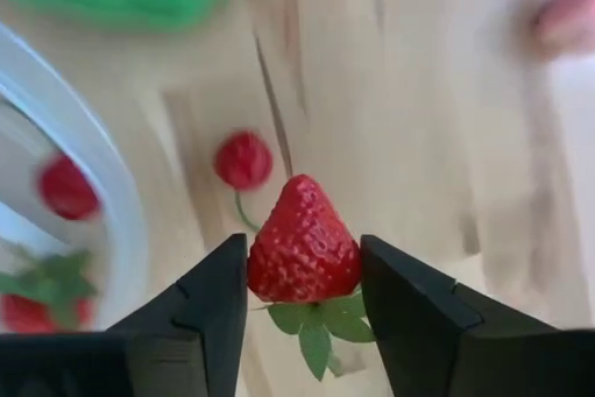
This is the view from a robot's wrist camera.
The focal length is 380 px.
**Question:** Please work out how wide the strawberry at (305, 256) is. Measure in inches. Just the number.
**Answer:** 1.0

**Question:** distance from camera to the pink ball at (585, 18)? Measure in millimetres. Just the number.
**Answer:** 162

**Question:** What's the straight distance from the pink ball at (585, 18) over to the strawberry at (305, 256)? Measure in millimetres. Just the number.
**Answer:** 170

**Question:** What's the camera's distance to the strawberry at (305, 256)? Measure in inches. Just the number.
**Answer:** 3.7

